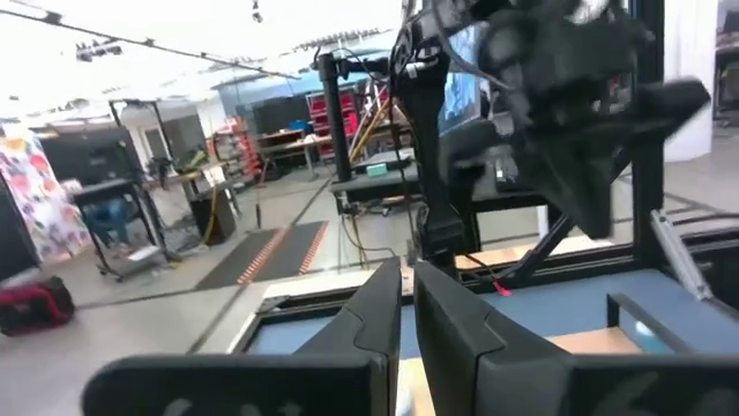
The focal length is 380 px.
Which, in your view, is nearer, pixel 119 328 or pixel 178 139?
pixel 119 328

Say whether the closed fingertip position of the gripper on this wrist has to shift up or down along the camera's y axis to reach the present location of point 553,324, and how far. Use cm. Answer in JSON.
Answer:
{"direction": "down", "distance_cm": 15.2}

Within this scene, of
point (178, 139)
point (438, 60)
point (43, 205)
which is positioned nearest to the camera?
point (438, 60)

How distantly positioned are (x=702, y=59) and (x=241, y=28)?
486.4 cm

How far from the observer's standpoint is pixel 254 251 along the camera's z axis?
3.690 metres

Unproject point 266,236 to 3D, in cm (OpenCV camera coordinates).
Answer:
(-115.9, 27.1, 406.4)

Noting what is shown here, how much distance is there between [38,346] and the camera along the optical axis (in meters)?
2.650

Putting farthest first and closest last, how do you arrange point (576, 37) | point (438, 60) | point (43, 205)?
point (43, 205) → point (438, 60) → point (576, 37)

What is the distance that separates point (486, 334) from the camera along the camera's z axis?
0.063 metres

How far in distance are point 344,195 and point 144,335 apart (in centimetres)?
214.3

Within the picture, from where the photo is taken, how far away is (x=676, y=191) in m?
3.129

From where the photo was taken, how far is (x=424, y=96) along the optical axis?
58.1 cm

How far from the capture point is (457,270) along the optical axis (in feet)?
2.345

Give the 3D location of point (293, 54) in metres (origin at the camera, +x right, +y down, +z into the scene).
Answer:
(-1.020, -2.021, 4.812)

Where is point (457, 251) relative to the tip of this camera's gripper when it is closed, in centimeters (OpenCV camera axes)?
(14.8, 5.5, 58.6)

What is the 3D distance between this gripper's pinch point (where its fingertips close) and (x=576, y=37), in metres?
0.210

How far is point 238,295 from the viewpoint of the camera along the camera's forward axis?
2.825 metres

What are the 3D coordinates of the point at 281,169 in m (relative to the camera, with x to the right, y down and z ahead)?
(-1.317, -0.605, 5.376)

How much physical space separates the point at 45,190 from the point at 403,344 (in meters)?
4.774

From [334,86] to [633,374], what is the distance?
118.1 cm

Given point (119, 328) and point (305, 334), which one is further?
point (119, 328)

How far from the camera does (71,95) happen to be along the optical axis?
411.1 centimetres

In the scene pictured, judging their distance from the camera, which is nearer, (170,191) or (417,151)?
(417,151)

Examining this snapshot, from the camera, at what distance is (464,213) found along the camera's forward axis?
1103 millimetres

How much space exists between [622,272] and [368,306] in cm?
73.6

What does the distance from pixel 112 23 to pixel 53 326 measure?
2.738 metres

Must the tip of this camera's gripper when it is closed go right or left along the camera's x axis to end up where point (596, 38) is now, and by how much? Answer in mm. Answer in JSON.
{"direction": "right", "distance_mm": 126}
